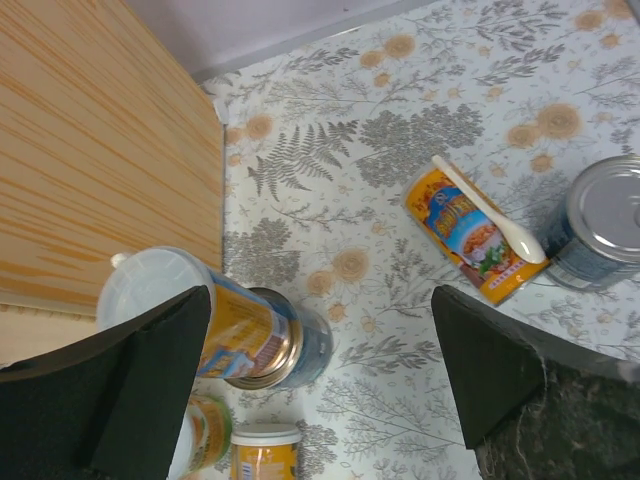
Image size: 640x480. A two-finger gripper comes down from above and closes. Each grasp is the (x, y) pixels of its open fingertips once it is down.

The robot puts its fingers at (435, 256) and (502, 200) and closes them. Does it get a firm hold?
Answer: Yes

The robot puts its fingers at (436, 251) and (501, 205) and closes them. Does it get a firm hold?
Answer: Yes

